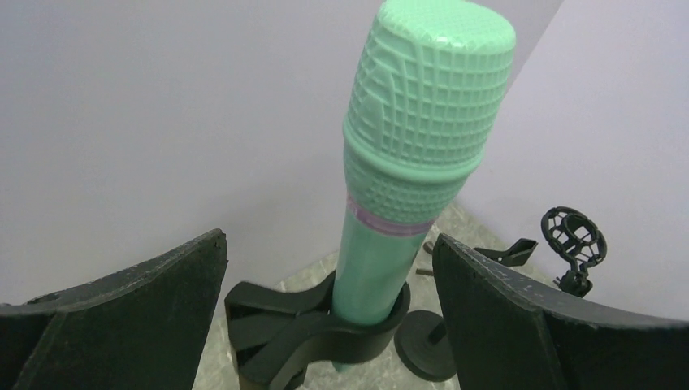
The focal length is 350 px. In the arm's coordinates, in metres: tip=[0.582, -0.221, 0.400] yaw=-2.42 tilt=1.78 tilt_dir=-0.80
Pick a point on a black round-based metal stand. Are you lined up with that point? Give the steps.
Black round-based metal stand: pixel (422, 344)
Spot straight below the gripper: (310, 301)
Error right in the image ≈ 0.211 m
Error up in the image ≈ 0.170 m, after correcting for the viewing angle (in raw pixels, the point is below the landing spot)
Image right, in the arm's axes = (cos(yaw), sin(yaw)) = (cos(-2.42), sin(-2.42)) = (-0.751, -0.661)
Image up, in the arm's axes = (-sin(yaw), cos(yaw)) = (0.661, -0.751)
Move = error right × image right + error up × image up = 0.211 × (-0.751, -0.661) + 0.170 × (0.661, -0.751) = (-0.046, -0.267) m
Target = tip + move = (0.582, -0.221) + (-0.046, -0.267) = (0.536, -0.488) m
Length of the move = √((-0.046)² + (-0.267)²) = 0.271 m
Lined up (within 0.02 m)? 0.271 ≥ 0.02, so no
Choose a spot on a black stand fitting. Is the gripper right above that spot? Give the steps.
Black stand fitting: pixel (285, 332)
Spot straight below the gripper: (310, 301)
Error right in the image ≈ -0.010 m
Error up in the image ≈ -0.017 m
Image right, in the arm's axes = (cos(yaw), sin(yaw)) = (cos(-2.42), sin(-2.42)) = (-0.751, -0.661)
Image up, in the arm's axes = (-sin(yaw), cos(yaw)) = (0.661, -0.751)
Move = error right × image right + error up × image up = -0.010 × (-0.751, -0.661) + (-0.017) × (0.661, -0.751) = (-0.004, 0.019) m
Target = tip + move = (0.582, -0.221) + (-0.004, 0.019) = (0.578, -0.202) m
Length of the move = √((-0.004)² + 0.019²) = 0.019 m
Lined up (within 0.02 m)? 0.019 < 0.02, so yes
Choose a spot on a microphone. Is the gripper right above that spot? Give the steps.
Microphone: pixel (434, 68)
Spot straight below the gripper: (310, 301)
Error right in the image ≈ 0.008 m
Error up in the image ≈ -0.023 m, after correcting for the viewing angle (in raw pixels, the point is above the landing spot)
Image right, in the arm's axes = (cos(yaw), sin(yaw)) = (cos(-2.42), sin(-2.42)) = (-0.751, -0.661)
Image up, in the arm's axes = (-sin(yaw), cos(yaw)) = (0.661, -0.751)
Move = error right × image right + error up × image up = 0.008 × (-0.751, -0.661) + (-0.023) × (0.661, -0.751) = (-0.021, 0.012) m
Target = tip + move = (0.582, -0.221) + (-0.021, 0.012) = (0.561, -0.209) m
Length of the move = √((-0.021)² + 0.012²) = 0.024 m
Lined up (within 0.02 m)? 0.024 ≥ 0.02, so no
